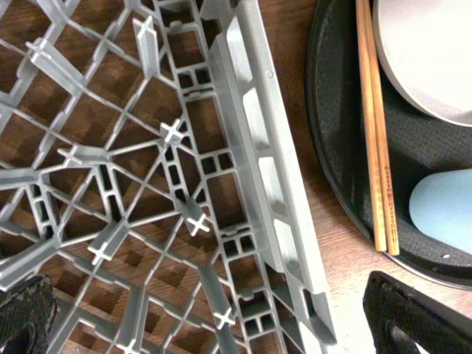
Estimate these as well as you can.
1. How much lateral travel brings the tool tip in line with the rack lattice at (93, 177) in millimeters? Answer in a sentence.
The lateral move that lines the hand up with the rack lattice at (93, 177) is 91 millimeters left.
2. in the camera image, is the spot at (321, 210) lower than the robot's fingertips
No.
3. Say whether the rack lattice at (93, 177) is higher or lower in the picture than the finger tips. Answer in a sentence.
In the picture, the rack lattice at (93, 177) appears higher than the finger tips.
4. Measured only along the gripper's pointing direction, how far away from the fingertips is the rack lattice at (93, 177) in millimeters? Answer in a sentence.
The gripper's remaining advance to be level with the rack lattice at (93, 177) is 149 millimeters.
